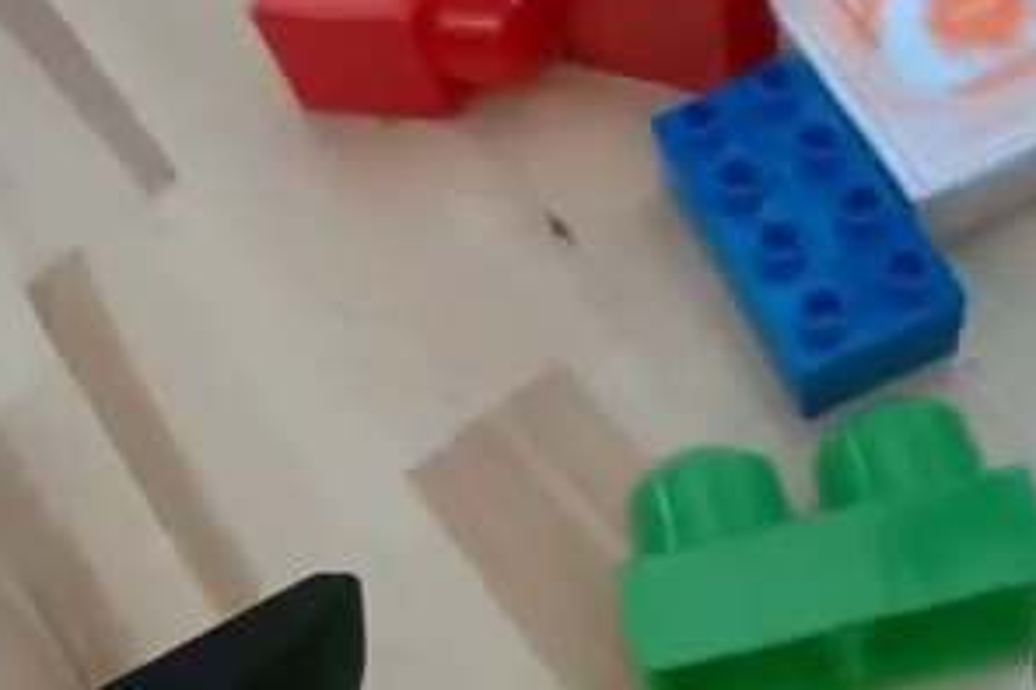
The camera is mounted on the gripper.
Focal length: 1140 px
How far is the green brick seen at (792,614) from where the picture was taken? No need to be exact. 16 centimeters.
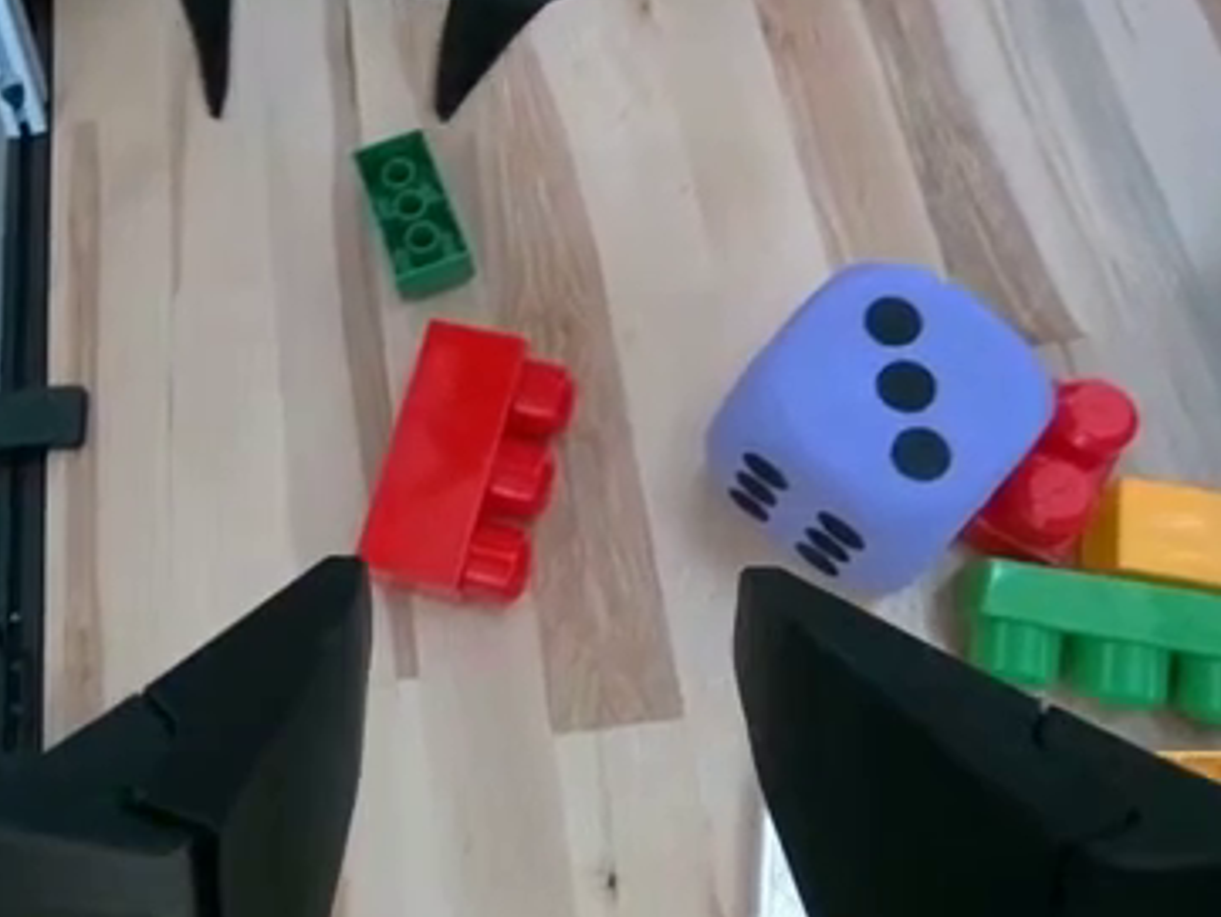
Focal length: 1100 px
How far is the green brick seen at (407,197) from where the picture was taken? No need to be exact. 44 centimeters.
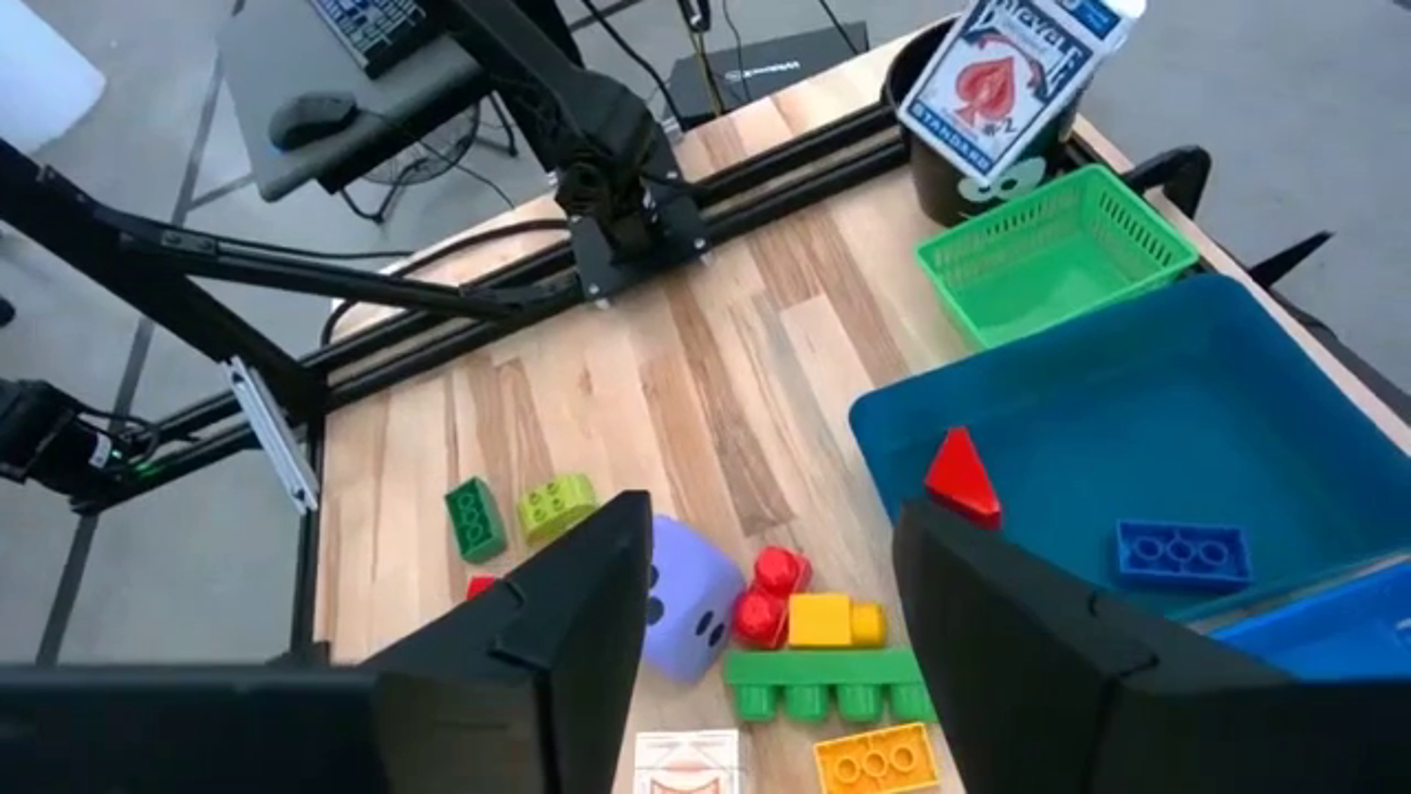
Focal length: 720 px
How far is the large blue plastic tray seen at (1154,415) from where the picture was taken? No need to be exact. 47 centimeters.
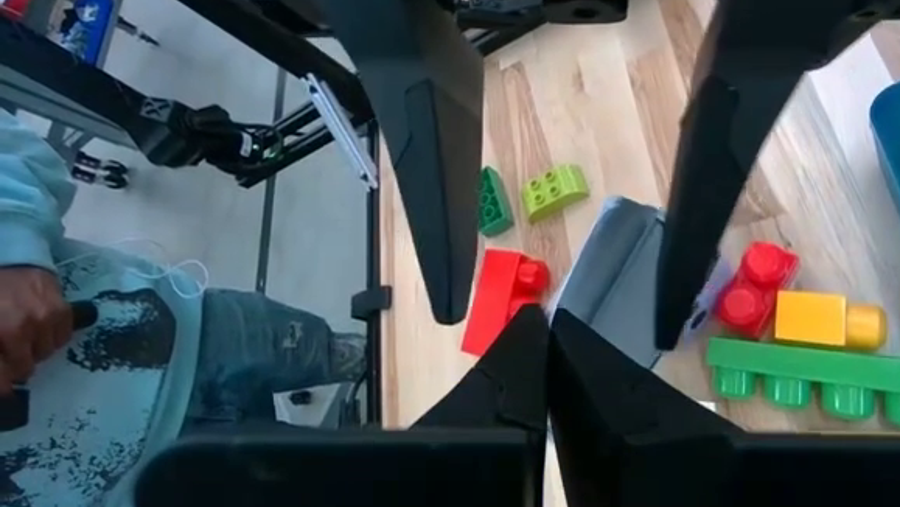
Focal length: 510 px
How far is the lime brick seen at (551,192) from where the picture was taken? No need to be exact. 46 centimeters.
